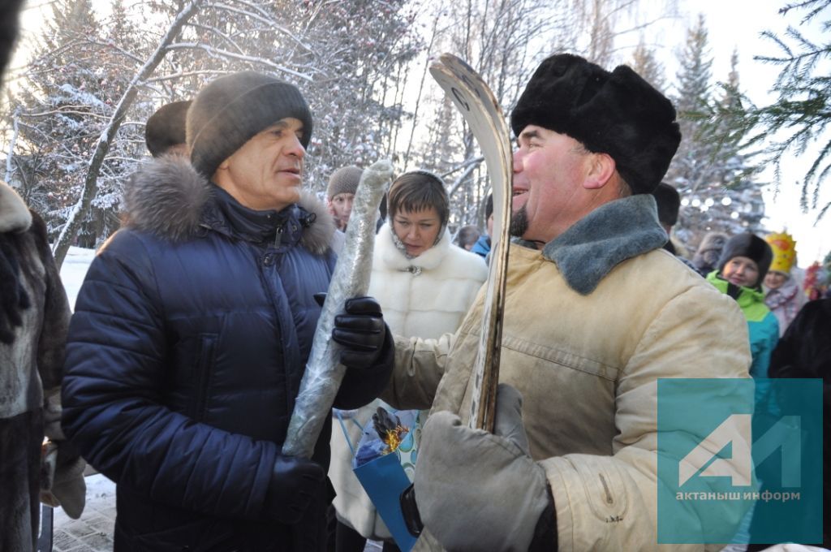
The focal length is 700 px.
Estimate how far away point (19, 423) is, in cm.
183.9
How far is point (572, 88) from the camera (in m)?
1.394
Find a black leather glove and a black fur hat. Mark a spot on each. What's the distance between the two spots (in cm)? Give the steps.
Black leather glove: at (359, 331), depth ≈ 137.8 cm
Black fur hat: at (604, 115), depth ≈ 137.5 cm
Offset in the image plane ≈ 63.7 cm
Depth offset = 137.8 - 137.5 = 0.3 cm
Straight-line distance = sqrt(offset in the image plane^2 + depth offset^2) = sqrt(63.7^2 + 0.3^2) = 63.7 cm
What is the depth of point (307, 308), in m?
1.538
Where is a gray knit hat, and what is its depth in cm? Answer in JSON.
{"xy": [238, 114], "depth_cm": 154.8}
